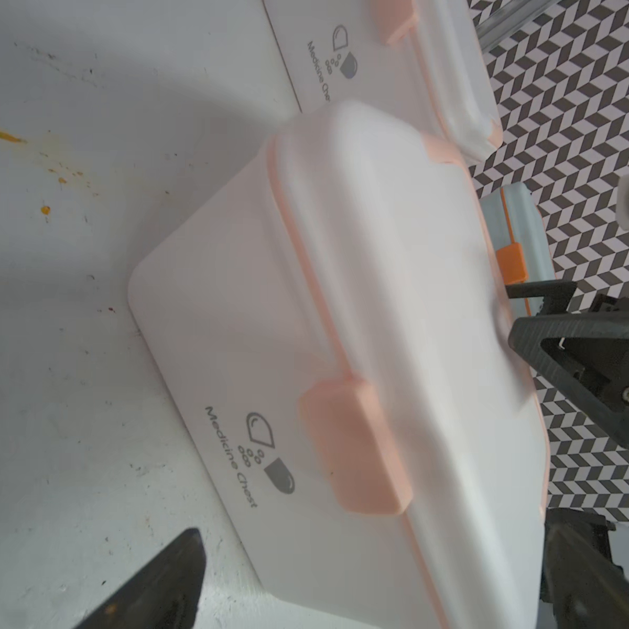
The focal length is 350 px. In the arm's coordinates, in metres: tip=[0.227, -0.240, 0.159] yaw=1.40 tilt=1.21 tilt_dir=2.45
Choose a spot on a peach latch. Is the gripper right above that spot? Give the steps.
Peach latch: at (355, 447)
Where the gripper would land: (125, 531)
Error right in the image ≈ 0.016 m
Error up in the image ≈ 0.025 m
Image right, in the arm's axes = (cos(yaw), sin(yaw)) = (cos(1.40), sin(1.40)) = (0.170, 0.985)
Image up, in the arm's axes = (-sin(yaw), cos(yaw)) = (-0.985, 0.170)
Move = error right * image right + error up * image up = 0.016 * (0.170, 0.985) + 0.025 * (-0.985, 0.170) = (-0.022, 0.020) m
Goal = tip + move = (0.227, -0.240) + (-0.022, 0.020) = (0.205, -0.220) m
Distance to move = sqrt((-0.022)^2 + 0.020^2) = 0.030 m
Lined up (within 0.02 m)? 0.030 >= 0.02, so no
